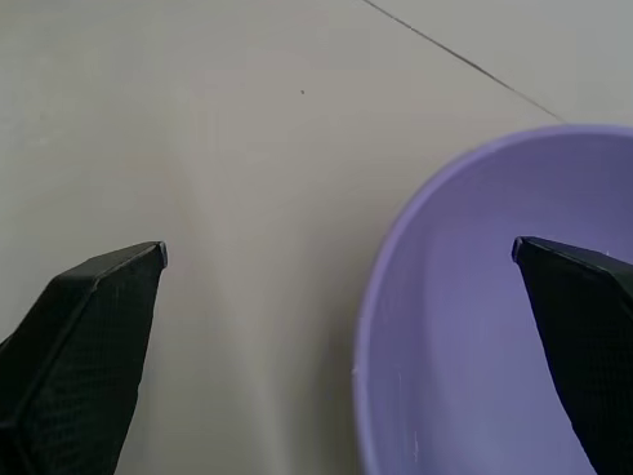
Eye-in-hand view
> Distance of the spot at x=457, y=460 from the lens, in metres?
0.130
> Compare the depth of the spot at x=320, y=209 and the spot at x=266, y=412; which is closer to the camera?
spot at x=266, y=412
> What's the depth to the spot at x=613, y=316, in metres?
0.070
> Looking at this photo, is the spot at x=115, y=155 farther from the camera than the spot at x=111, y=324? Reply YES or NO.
YES
